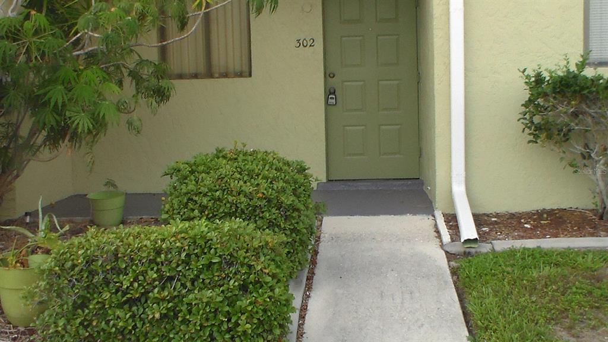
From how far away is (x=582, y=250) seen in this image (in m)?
5.82

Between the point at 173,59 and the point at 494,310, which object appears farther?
the point at 173,59

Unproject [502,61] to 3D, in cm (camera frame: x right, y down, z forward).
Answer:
(192, -106, 674)

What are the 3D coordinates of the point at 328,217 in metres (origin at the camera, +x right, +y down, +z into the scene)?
(0.24, 0.47, 7.04)

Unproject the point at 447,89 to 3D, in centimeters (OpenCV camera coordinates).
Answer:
(140, -80, 678)

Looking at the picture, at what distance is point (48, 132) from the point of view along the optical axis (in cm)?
606

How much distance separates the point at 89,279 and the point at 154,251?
0.40 m

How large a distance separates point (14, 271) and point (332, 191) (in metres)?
4.25

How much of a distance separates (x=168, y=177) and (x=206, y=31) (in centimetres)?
183

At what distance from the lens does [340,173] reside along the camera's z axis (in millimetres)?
8539

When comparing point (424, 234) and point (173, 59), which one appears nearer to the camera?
point (424, 234)

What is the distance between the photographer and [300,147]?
8.35 meters

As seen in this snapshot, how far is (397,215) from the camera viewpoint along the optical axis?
23.0 ft

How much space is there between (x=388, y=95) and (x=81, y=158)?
150 inches

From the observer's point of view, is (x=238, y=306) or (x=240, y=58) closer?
(x=238, y=306)

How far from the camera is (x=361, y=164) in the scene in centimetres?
851

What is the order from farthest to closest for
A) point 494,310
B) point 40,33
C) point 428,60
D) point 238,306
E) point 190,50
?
point 190,50
point 428,60
point 40,33
point 494,310
point 238,306

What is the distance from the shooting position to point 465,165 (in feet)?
22.4

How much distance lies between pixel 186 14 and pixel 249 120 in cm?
220

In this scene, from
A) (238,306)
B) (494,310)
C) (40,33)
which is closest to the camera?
(238,306)

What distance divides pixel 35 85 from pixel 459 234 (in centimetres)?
389

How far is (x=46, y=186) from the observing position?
8.02m

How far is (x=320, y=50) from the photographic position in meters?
8.22
